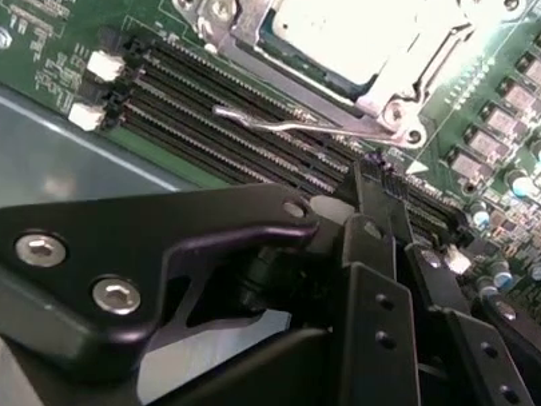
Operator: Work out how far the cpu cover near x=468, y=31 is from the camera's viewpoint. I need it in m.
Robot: The camera sees the cpu cover near x=468, y=31 at a depth of 0.172 m.
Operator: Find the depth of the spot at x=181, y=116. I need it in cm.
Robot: The camera sees the spot at x=181, y=116 at a depth of 20.3 cm.
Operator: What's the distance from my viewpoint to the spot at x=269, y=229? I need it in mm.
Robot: From the viewpoint of this photo, the spot at x=269, y=229 is 103 mm away.
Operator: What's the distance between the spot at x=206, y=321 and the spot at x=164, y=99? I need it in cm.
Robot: A straight line from the spot at x=206, y=321 to the spot at x=164, y=99 would be 11.6 cm long.
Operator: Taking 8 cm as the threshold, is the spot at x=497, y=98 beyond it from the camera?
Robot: yes
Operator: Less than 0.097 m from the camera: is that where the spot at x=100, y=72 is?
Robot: no
